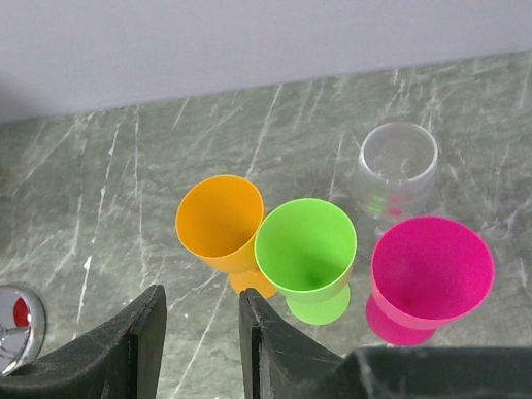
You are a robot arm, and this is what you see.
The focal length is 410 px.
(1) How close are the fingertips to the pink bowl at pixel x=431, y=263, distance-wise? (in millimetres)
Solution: 271
